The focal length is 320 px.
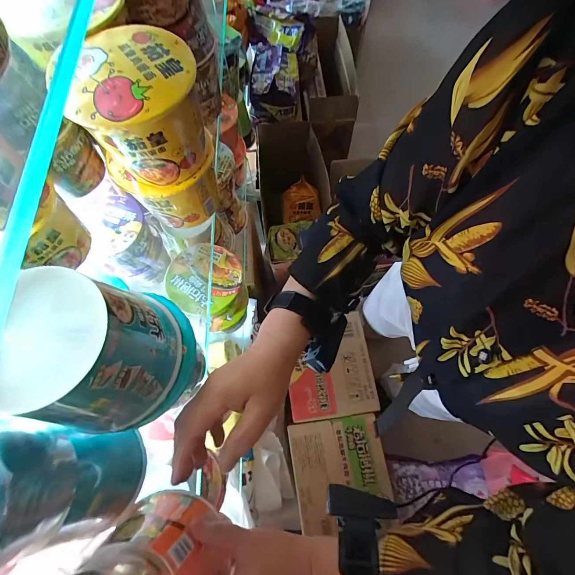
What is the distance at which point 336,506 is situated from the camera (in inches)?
13.28

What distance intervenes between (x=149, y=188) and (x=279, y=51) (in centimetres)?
91.6

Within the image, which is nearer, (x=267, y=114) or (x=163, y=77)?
(x=163, y=77)

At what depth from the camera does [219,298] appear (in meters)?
0.57

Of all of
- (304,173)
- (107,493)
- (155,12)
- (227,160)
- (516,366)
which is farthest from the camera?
(304,173)

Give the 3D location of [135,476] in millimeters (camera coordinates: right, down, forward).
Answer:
(-179, 223, 384)

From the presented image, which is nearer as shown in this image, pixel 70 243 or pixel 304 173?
pixel 70 243

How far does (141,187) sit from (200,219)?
98mm

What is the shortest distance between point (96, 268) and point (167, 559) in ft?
1.81

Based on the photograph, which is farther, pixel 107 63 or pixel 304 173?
pixel 304 173

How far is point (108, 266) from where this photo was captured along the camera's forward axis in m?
0.67

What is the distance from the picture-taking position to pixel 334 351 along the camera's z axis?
37.4 centimetres

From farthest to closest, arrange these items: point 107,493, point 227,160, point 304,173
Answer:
point 304,173 > point 227,160 > point 107,493

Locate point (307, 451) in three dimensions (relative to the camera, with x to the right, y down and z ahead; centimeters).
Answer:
(5.0, 40.2, 78.9)

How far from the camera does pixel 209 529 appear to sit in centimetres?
31.5

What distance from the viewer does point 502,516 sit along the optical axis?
28.7 cm

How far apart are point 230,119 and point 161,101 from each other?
19.05 inches

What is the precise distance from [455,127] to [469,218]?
0.218 feet

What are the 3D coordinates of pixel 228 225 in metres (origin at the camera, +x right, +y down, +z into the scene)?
(-0.140, -0.150, 0.775)

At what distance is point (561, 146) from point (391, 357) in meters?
1.03

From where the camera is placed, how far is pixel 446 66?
184.1 centimetres

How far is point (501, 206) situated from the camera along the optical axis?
21.5cm

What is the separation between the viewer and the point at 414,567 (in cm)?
27.0
